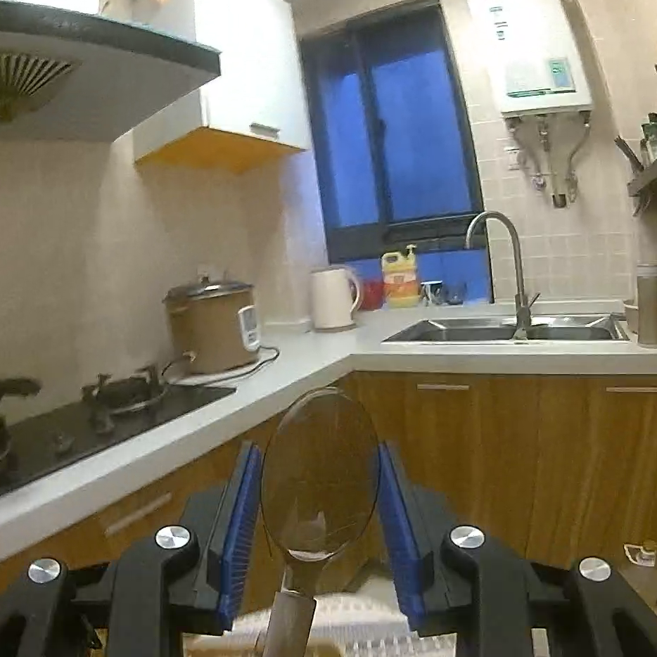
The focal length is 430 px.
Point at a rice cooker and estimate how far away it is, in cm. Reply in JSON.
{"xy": [214, 324], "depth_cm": 114.7}
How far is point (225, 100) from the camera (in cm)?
111.2
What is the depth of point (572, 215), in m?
1.297
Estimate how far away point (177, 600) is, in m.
0.066
